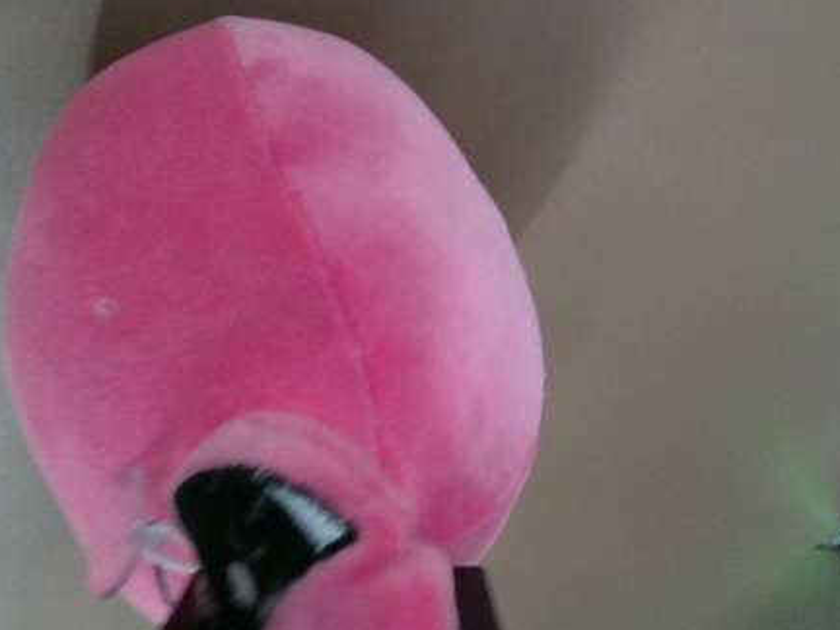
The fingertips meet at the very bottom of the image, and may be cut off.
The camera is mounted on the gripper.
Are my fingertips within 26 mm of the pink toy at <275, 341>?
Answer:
No
